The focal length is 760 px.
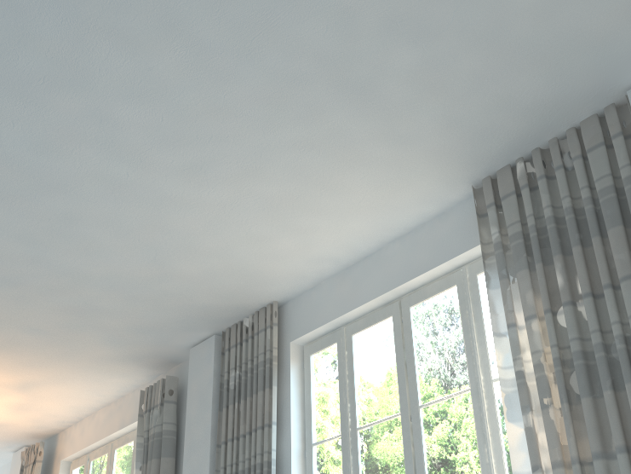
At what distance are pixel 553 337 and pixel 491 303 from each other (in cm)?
45

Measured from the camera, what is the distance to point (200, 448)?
5.55 m

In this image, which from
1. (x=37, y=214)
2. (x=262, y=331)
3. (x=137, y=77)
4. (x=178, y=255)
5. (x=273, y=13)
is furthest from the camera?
(x=262, y=331)

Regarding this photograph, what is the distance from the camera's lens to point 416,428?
419cm

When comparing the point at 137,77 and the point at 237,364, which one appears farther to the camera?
the point at 237,364

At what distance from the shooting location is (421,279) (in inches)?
174

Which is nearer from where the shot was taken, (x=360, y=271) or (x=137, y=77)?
(x=137, y=77)

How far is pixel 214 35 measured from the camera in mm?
3081

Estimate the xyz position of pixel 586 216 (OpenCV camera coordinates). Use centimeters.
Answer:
(126, -10, 346)

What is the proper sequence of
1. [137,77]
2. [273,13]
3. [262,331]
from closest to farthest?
[273,13]
[137,77]
[262,331]

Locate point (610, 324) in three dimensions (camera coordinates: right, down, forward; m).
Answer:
(1.29, 0.38, 3.26)

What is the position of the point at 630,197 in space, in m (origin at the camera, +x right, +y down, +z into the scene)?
(1.39, -0.17, 3.28)

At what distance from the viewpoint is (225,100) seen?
344 cm

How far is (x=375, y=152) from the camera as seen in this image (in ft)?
12.5

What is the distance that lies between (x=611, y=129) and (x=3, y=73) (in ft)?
8.95

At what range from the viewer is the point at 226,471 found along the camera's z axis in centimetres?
522

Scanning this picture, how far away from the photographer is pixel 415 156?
387cm

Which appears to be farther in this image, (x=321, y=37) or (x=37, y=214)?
(x=37, y=214)

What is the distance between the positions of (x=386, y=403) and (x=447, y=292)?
2.49 ft

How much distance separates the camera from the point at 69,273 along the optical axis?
16.1 feet

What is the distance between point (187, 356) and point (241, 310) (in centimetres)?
105

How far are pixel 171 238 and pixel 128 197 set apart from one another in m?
0.49

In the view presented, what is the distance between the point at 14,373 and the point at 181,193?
10.9 feet
